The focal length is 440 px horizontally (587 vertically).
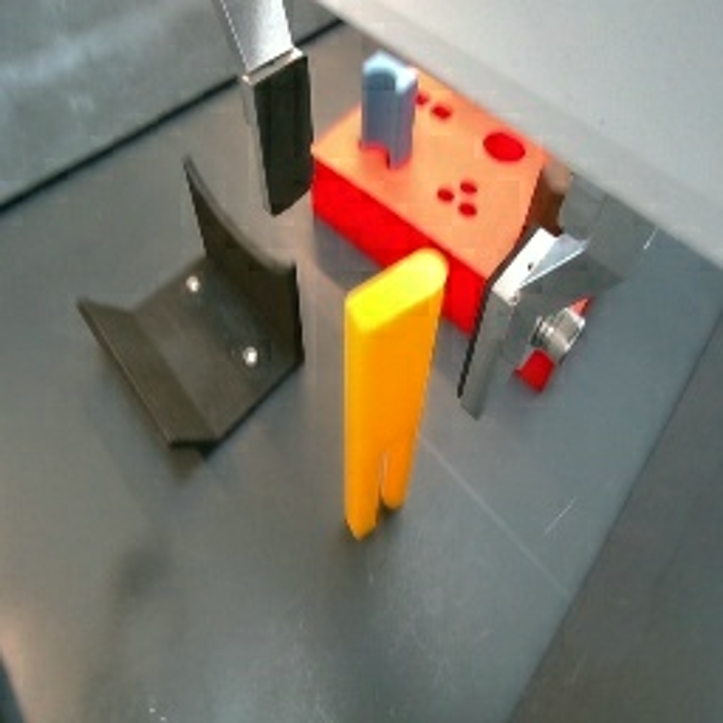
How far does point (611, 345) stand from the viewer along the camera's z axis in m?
0.340

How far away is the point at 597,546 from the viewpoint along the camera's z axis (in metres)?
0.270

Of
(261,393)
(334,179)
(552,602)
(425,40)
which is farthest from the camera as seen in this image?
(334,179)

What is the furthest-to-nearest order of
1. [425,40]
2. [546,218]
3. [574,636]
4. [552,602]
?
[546,218] → [552,602] → [574,636] → [425,40]

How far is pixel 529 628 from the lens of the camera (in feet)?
0.815

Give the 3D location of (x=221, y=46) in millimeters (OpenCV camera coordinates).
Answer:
(-149, -268, 496)

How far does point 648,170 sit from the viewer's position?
66 mm

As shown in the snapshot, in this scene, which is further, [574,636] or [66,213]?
[66,213]

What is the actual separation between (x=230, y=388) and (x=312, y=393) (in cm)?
5.8

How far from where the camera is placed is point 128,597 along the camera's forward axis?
254 millimetres

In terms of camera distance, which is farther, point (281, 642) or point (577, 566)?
point (577, 566)

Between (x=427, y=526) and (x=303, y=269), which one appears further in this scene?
(x=303, y=269)

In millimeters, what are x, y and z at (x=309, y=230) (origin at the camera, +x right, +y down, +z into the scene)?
(-39, -88, 396)

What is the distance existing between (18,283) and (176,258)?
12.9 centimetres

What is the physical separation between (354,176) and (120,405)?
0.218 metres

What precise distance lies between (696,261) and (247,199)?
40.5 centimetres

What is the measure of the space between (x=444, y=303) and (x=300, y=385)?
4.78 inches

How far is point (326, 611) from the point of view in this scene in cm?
25.2

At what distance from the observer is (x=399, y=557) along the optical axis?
0.266 meters

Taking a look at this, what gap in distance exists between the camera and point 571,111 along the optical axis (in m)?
0.069

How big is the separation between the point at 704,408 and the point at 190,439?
1.098 feet

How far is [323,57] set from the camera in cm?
53.4

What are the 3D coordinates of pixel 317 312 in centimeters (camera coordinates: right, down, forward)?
(-2.8, -3.0, 35.2)
